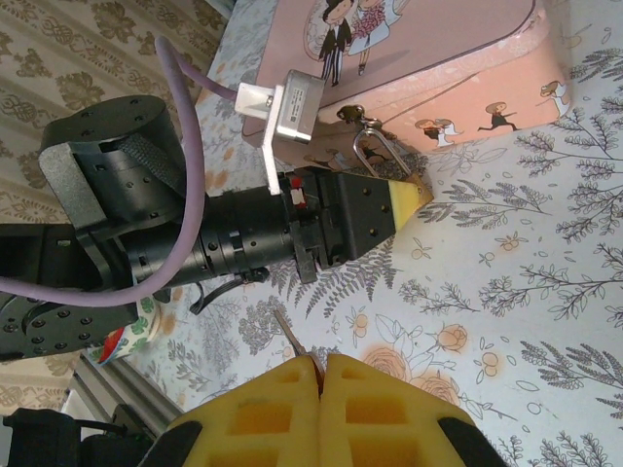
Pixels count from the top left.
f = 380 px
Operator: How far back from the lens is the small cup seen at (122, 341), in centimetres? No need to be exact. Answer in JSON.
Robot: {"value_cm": 45}
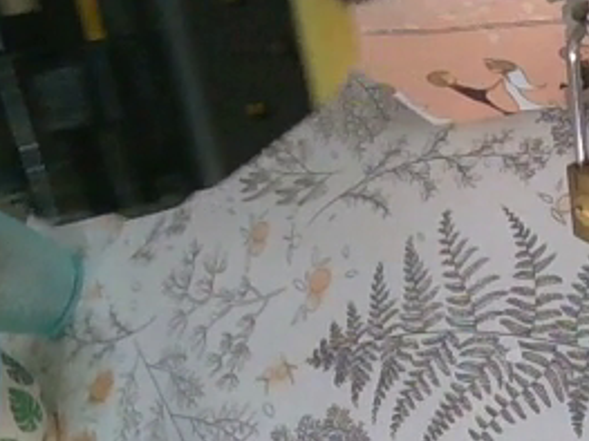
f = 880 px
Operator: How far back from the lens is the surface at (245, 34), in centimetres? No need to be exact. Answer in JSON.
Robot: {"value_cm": 23}
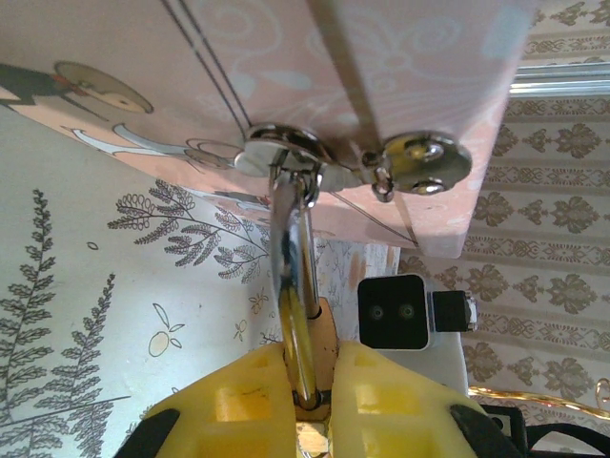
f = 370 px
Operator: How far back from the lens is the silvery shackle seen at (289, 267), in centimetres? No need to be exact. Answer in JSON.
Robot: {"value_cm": 7}
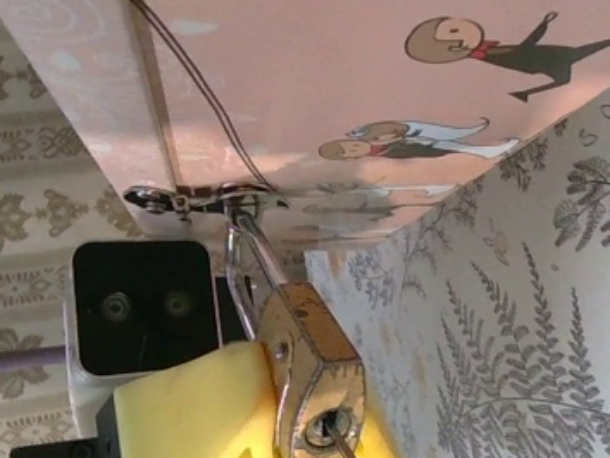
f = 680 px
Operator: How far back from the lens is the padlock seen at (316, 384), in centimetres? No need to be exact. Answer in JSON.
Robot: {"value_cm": 11}
